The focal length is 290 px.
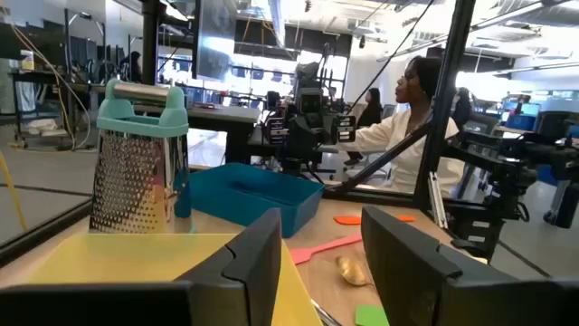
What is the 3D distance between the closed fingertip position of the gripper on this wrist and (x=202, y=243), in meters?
0.31

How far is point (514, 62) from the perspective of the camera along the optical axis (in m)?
4.74

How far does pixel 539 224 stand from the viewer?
132.70 inches

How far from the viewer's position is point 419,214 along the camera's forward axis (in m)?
0.76

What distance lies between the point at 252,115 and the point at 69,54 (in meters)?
4.01

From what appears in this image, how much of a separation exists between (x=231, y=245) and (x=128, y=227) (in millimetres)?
429

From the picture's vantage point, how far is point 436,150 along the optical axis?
2.485 feet

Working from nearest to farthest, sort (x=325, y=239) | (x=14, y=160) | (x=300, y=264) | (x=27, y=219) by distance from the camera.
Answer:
1. (x=300, y=264)
2. (x=325, y=239)
3. (x=27, y=219)
4. (x=14, y=160)

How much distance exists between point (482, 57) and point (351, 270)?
565.9 cm

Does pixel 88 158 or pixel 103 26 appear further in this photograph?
pixel 103 26

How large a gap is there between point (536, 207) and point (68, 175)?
5419mm

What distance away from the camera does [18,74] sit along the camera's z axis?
3568mm

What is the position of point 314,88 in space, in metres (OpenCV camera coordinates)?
(0.047, -0.162, 0.611)

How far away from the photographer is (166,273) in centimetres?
37.5

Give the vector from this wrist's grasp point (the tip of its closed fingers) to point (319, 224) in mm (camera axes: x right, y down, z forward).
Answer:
(48, 103, 509)

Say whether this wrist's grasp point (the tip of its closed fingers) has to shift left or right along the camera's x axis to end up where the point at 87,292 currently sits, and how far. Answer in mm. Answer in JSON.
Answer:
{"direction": "left", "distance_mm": 35}

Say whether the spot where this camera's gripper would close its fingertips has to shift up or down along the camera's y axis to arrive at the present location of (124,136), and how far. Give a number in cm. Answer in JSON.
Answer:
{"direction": "up", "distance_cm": 6.1}

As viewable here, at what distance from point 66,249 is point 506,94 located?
592.0cm

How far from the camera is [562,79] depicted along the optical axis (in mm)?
4297

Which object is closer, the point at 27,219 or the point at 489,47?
the point at 27,219

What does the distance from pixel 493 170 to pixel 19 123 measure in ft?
16.16

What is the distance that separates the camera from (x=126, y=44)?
14.197ft

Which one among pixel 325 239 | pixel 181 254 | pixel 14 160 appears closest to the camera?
pixel 181 254

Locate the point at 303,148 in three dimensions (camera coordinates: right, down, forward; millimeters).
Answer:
(23, -36, 592)

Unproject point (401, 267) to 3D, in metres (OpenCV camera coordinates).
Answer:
(0.028, 0.026, 0.075)

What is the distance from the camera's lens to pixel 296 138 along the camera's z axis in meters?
0.58

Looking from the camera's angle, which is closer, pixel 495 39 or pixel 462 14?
pixel 462 14
